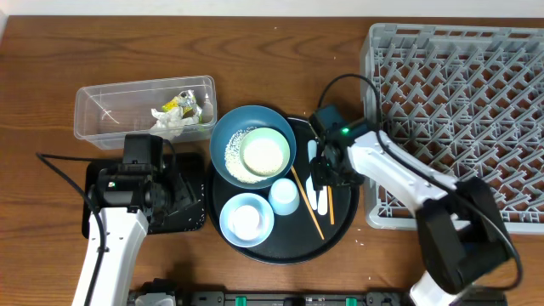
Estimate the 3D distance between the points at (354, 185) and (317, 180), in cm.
8.5
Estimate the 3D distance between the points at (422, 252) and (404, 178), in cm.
9.8
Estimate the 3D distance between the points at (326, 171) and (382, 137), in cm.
20.4
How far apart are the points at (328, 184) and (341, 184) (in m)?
0.026
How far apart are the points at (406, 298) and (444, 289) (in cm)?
22.9
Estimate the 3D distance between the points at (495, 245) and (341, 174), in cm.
31.8
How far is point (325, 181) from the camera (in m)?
0.795
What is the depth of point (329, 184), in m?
0.794
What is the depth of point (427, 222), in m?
0.447
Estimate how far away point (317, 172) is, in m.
0.802
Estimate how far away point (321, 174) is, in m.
0.800
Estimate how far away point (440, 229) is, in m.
0.448
